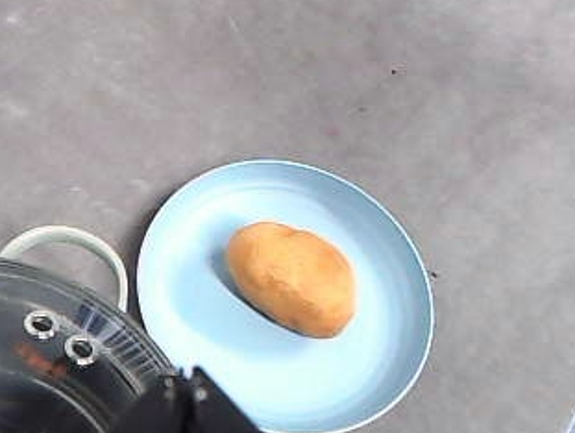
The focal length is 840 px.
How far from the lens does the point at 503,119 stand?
71.9cm

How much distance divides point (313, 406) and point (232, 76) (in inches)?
10.78

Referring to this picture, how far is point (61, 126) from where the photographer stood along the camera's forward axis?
0.610 metres

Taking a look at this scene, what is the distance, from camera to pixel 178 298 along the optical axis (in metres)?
0.558

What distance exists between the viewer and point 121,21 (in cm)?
67.5

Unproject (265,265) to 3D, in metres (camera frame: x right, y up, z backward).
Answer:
(-0.014, -0.031, -0.533)

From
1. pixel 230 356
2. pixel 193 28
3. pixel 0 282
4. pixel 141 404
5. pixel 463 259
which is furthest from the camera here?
pixel 193 28

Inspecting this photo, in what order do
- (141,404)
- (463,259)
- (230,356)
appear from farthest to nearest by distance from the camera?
(463,259) > (230,356) > (141,404)

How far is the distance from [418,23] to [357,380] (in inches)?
13.45

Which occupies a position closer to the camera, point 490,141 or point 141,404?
point 141,404

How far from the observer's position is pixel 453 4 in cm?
77.6

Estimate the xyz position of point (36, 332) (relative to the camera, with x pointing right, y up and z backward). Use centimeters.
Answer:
(-12.1, -5.6, -39.4)

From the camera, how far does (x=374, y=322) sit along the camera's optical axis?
0.588 metres

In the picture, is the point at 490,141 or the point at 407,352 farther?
the point at 490,141

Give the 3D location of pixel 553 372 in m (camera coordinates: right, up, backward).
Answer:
(0.182, -0.109, -0.610)

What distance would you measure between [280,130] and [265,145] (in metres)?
0.020

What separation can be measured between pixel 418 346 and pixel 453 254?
9.6 centimetres

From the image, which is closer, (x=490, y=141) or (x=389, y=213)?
(x=389, y=213)

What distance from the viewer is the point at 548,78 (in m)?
0.754

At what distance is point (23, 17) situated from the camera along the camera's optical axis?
653 mm

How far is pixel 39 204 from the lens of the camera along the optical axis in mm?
573

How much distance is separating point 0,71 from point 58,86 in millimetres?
45

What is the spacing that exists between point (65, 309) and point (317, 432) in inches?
7.87
